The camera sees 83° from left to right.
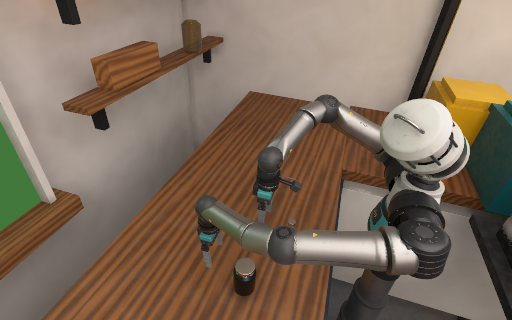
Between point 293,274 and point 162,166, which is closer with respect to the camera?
point 293,274

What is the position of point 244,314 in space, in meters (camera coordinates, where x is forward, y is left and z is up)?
(0.930, 0.037, -0.497)

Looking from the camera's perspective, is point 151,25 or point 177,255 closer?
point 177,255

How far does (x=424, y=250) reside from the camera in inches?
22.53

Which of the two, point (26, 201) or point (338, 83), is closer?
point (26, 201)

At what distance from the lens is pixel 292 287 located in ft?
3.326

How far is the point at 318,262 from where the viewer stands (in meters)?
0.636

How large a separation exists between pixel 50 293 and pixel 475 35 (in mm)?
3140

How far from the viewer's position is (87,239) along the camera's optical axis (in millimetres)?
1937

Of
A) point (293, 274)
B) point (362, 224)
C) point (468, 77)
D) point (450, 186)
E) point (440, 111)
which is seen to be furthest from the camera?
point (468, 77)

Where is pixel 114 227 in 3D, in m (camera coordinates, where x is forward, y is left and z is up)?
(2.180, 1.067, -0.509)

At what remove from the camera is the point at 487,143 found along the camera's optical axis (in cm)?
149.9

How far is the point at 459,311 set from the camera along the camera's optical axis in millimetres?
1921

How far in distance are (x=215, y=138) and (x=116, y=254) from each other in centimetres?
90.6

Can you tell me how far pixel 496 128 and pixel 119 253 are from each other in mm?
1830

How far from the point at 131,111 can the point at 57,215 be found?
914 millimetres

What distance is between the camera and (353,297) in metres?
1.035

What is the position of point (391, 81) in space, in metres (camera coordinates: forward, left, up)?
(2.213, -1.037, 0.601)

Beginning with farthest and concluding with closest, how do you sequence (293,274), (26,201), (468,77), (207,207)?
1. (468,77)
2. (26,201)
3. (293,274)
4. (207,207)

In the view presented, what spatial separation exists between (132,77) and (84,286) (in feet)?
3.313

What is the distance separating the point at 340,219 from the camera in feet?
5.922

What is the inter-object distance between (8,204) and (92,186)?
0.566m

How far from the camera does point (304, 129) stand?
0.827 meters
